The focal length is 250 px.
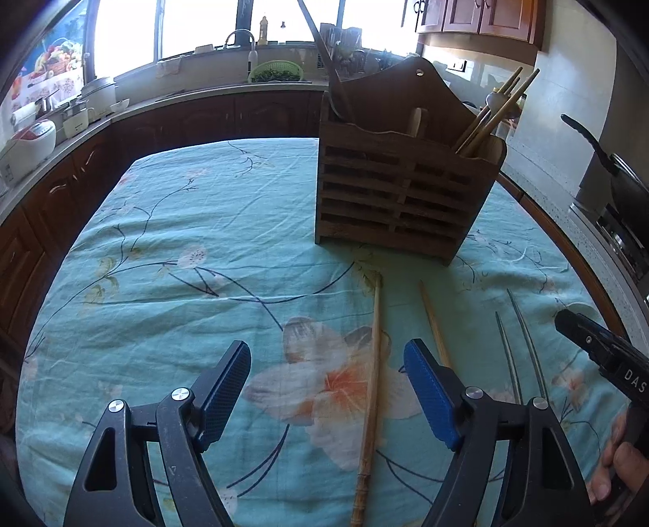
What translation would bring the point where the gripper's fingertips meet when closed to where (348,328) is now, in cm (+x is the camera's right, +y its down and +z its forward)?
(1.5, 0.2, 4.5)

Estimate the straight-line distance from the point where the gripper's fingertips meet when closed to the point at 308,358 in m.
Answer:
0.035

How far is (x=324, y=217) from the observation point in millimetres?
213

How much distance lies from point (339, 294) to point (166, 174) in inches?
13.39

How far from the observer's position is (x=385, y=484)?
0.105 metres

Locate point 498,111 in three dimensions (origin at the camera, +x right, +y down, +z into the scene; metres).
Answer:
(0.146, -0.142, 0.141)

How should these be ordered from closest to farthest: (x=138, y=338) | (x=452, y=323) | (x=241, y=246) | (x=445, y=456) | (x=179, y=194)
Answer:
(x=445, y=456) < (x=138, y=338) < (x=452, y=323) < (x=241, y=246) < (x=179, y=194)

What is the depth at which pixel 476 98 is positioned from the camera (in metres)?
0.924

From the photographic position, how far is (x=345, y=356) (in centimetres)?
16.1

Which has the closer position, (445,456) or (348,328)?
(445,456)

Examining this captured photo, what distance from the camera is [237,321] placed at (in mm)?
169

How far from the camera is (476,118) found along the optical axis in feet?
0.547

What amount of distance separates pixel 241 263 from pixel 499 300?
0.249 meters

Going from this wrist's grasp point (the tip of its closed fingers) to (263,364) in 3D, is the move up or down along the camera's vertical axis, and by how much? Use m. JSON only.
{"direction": "down", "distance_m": 0.022}

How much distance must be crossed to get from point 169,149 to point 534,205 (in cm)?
143.6

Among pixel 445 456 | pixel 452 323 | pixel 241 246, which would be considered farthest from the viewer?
pixel 241 246

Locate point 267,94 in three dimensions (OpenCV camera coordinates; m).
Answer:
(-0.272, -0.820, 0.878)

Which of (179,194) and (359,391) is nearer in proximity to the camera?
(359,391)

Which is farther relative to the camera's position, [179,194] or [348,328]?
[179,194]

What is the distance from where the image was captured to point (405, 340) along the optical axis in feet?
0.569

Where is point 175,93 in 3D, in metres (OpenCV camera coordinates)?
(-0.878, -1.057, 0.936)

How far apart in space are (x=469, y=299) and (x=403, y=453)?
5.82 inches

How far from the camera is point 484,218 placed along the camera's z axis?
1.017ft

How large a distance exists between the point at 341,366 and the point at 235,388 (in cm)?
8.2

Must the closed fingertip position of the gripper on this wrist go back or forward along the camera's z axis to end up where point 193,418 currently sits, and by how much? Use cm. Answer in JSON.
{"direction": "back", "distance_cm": 6.9}

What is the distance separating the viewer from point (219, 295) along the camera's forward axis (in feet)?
0.597

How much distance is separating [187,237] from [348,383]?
0.655ft
